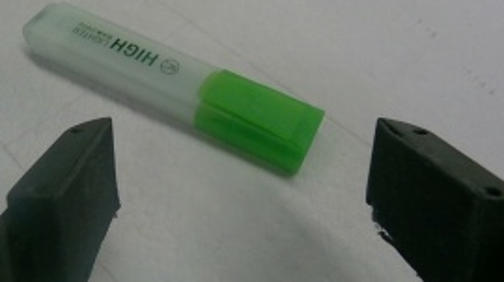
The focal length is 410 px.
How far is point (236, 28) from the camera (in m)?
0.180
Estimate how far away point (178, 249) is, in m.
0.126
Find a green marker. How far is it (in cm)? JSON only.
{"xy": [232, 109], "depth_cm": 13.8}
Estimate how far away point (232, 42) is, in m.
0.176
